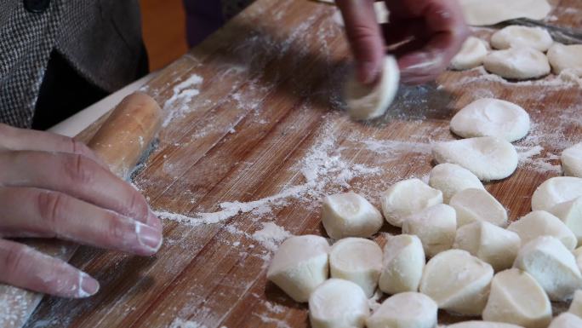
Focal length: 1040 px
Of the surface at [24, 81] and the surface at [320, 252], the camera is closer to the surface at [320, 252].
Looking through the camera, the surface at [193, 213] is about 53cm away.
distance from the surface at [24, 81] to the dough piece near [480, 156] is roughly 26cm
